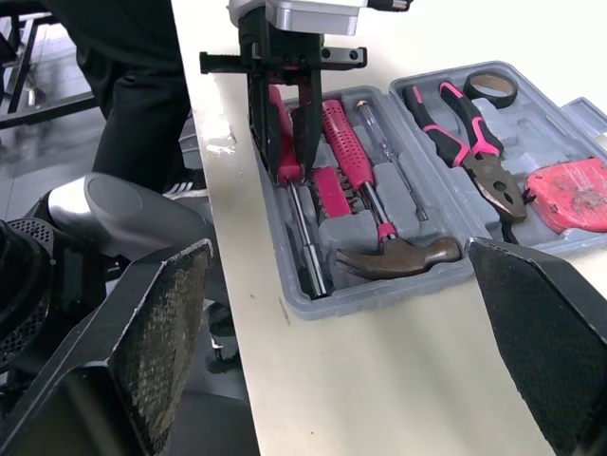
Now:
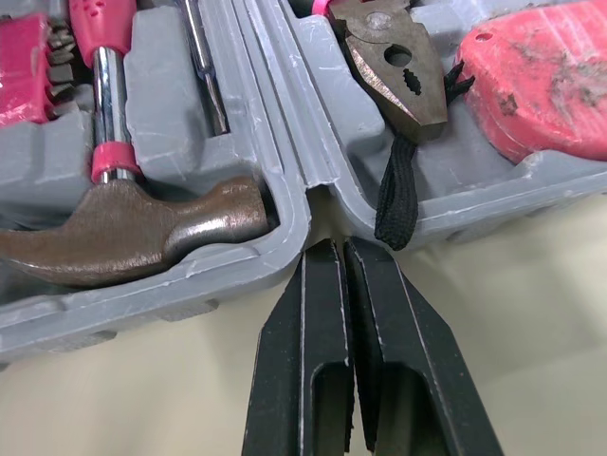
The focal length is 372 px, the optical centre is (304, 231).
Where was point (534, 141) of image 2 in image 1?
[567, 224]
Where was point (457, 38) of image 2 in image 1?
[524, 175]
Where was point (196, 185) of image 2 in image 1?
[420, 241]
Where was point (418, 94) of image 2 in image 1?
[512, 203]
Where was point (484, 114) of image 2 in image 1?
[542, 212]
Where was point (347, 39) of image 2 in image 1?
[474, 178]
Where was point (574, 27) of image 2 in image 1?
[580, 173]
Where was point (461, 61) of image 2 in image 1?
[528, 188]
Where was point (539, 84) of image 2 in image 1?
[566, 199]
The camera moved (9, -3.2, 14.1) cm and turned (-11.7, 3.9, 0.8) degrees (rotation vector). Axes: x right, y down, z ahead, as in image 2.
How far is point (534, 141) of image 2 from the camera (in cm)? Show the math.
Match in image 1: (567, 224)
Lens distortion: small
Without the rotation = (567, 224) rotated by (11.7, -3.9, -0.8) degrees = (536, 145)
Disparity in y = 145 - 141 = 4 px, too small to triangulate
Depth by eye ≈ 10.0 cm
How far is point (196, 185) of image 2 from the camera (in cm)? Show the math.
Match in image 1: (420, 241)
Lens distortion: small
Without the rotation = (420, 241) rotated by (11.7, -3.9, -0.8) degrees = (394, 163)
Disparity in x = 394 - 196 = 198 px
Pixels from centre = 394 - 304 = 90 px
Depth = (focal length × move right - pixels from centre × move ahead) / disparity = (372 × 9 - 90 × 14.1) / 198 = (3348 - 1269) / 198 = 2079 / 198 = 10.5 cm
